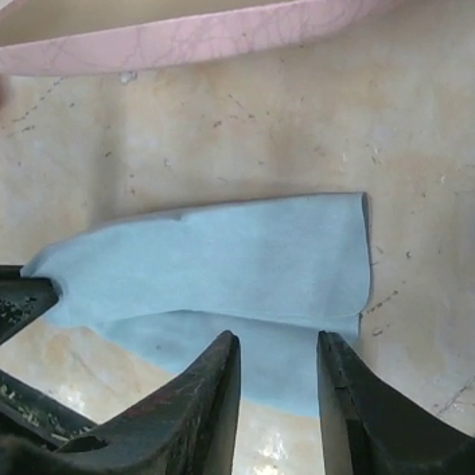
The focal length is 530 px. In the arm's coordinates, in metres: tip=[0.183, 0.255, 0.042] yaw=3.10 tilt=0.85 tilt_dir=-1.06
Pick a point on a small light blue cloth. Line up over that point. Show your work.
Small light blue cloth: pixel (272, 272)
Going straight down, the gripper lands at: (329, 316)
Gap right in the image ≈ -0.022 m
Gap up in the image ≈ 0.013 m
Image right, in the arm's axes = (cos(yaw), sin(yaw)) = (cos(3.10), sin(3.10)) = (-0.999, 0.042)
Image up, in the arm's axes = (-sin(yaw), cos(yaw)) = (-0.042, -0.999)
Move = gap right × image right + gap up × image up = -0.022 × (-0.999, 0.042) + 0.013 × (-0.042, -0.999) = (0.021, -0.014) m
Target = tip + move = (0.183, 0.255) + (0.021, -0.014) = (0.204, 0.241) m
Distance to move = √(0.021² + (-0.014)²) = 0.025 m
Lined up before the move (within 0.02 m)? 0.025 ≥ 0.02, so no
